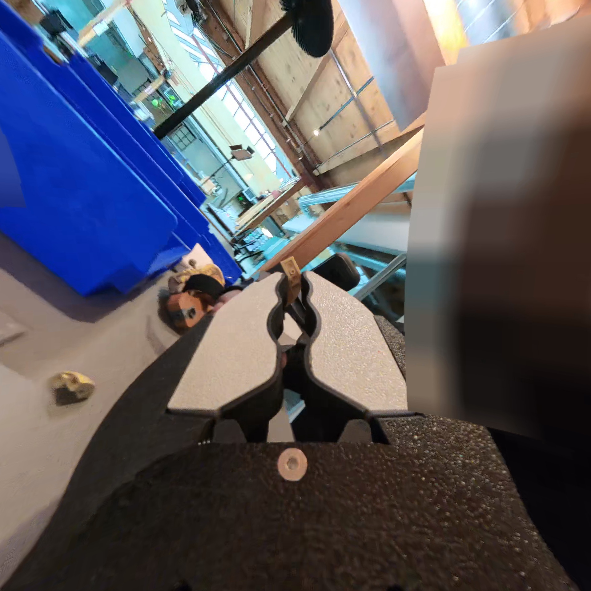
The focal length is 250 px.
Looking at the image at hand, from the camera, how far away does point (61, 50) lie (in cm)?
393.6

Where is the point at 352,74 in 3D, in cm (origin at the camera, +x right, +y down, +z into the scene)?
(76.5, -296.4, 332.3)

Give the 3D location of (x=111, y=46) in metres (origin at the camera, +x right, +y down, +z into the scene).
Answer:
(-3.563, -4.827, 4.804)

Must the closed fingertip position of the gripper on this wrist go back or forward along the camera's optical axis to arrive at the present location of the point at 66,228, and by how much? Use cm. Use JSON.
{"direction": "forward", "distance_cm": 4.1}

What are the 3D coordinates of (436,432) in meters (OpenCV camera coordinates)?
(0.033, 0.032, 0.058)

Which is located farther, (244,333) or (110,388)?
(110,388)

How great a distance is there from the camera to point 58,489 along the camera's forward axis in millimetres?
109

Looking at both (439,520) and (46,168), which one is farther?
(46,168)

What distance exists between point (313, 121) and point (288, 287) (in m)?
5.920

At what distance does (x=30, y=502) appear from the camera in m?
0.099

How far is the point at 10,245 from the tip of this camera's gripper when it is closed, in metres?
0.212

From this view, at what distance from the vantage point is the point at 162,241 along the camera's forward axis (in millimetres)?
194

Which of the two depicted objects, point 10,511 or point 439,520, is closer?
point 439,520

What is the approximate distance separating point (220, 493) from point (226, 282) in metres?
0.843

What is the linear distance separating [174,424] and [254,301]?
5.3 centimetres

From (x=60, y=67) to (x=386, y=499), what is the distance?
50.8 centimetres

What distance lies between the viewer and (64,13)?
425.9 centimetres

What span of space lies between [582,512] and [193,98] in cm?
166.8

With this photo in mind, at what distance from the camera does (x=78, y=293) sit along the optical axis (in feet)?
0.660

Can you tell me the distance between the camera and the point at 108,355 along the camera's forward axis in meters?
0.184

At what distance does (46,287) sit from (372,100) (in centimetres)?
432.5

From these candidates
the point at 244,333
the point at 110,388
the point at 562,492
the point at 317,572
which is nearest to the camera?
the point at 317,572

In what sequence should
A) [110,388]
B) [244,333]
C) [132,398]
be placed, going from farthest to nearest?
[110,388]
[244,333]
[132,398]

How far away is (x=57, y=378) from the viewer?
0.455 ft

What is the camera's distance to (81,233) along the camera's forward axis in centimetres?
18.6

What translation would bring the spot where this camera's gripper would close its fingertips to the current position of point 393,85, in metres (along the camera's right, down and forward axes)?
(0.709, -1.505, 1.649)

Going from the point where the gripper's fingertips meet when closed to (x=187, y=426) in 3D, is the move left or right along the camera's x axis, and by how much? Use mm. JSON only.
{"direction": "left", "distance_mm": 25}
